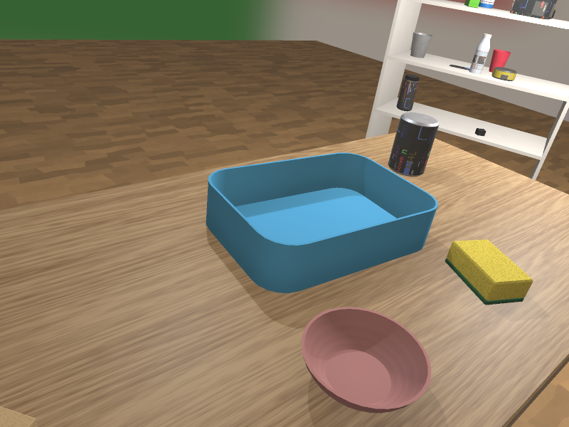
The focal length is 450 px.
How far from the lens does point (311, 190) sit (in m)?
0.766

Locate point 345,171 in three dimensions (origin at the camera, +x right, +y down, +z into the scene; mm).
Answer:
(106, -73, 782)

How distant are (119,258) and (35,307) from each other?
0.361 feet

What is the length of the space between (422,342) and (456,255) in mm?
169

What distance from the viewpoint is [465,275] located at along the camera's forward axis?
1.960 ft

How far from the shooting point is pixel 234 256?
576 mm

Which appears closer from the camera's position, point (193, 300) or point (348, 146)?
point (193, 300)

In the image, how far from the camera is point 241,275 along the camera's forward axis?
0.552 metres

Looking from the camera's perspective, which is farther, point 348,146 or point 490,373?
point 348,146

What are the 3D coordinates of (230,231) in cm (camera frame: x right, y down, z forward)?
(-6.9, 2.3, 57.2)

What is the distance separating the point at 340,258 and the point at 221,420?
0.801ft

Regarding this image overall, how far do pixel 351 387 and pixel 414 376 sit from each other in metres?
0.061

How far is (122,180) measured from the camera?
2.075 meters

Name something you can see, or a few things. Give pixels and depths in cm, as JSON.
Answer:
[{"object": "can", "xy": [412, 144], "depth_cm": 85.6}, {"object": "sponge", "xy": [488, 272], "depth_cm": 56.5}, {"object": "bin", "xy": [314, 214], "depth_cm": 70.1}, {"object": "bowl", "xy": [365, 359], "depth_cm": 45.5}]

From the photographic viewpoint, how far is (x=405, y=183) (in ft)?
2.290

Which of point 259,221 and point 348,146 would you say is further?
point 348,146

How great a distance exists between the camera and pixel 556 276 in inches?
25.41

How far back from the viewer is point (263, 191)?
706 millimetres
